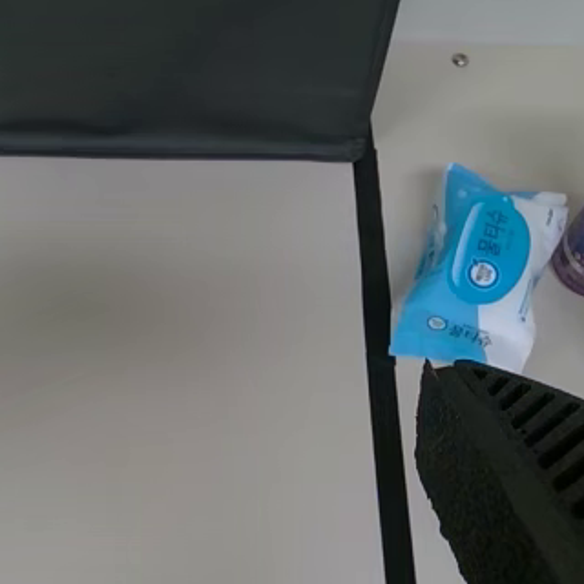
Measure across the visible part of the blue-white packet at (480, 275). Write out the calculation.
Physical size: about 7.1 cm
Endpoints: (422, 259), (531, 290)
Apparent size = sqrt((531 - 422)^2 + (290 - 259)^2) = 113 px
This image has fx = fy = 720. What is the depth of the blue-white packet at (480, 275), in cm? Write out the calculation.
Distance from the camera = focal length * physical size / apparent size = 720 * 7.1 / 113 = 45.2 cm
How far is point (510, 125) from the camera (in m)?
0.565
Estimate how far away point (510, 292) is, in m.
0.437
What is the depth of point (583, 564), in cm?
7.2
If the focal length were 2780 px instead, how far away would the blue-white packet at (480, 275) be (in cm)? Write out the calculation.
Distance from the camera = focal length * physical size / apparent size = 2780 * 7.1 / 113 = 174.7 cm
